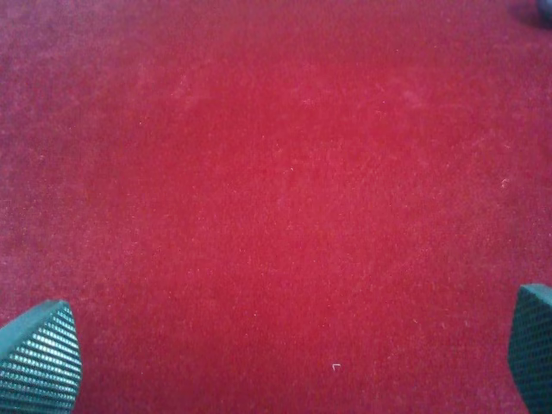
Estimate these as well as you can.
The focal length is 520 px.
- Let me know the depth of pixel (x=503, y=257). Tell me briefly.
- The camera sees pixel (x=503, y=257) at a depth of 38.0 centimetres.
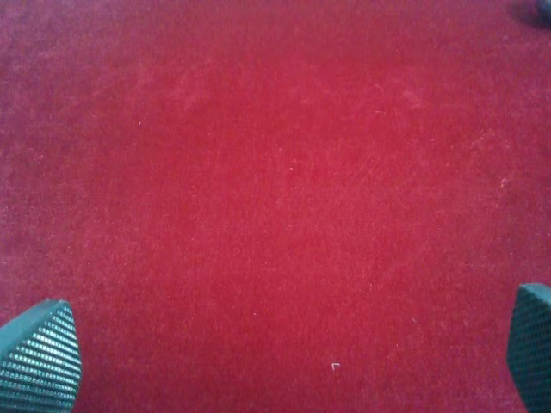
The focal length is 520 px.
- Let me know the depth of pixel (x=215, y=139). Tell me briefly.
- The camera sees pixel (x=215, y=139) at a depth of 43.3 centimetres.
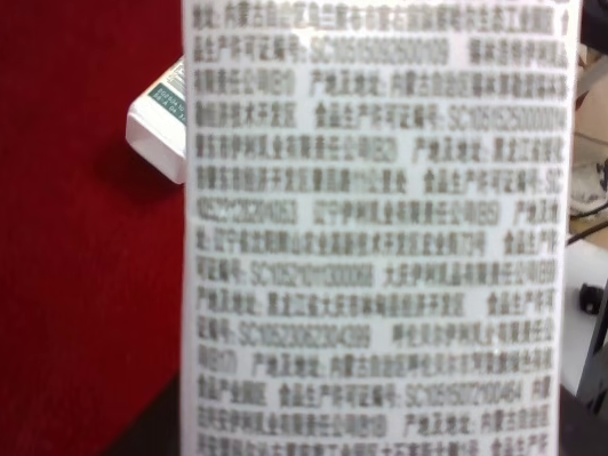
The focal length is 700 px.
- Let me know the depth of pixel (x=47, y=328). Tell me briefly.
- The camera sees pixel (x=47, y=328) at a depth of 33.7 centimetres.
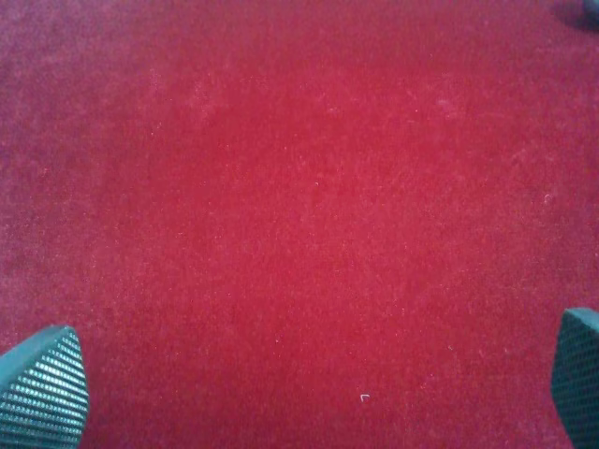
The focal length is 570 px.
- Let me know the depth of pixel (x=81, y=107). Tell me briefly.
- The camera sees pixel (x=81, y=107) at a depth of 45.9 centimetres.
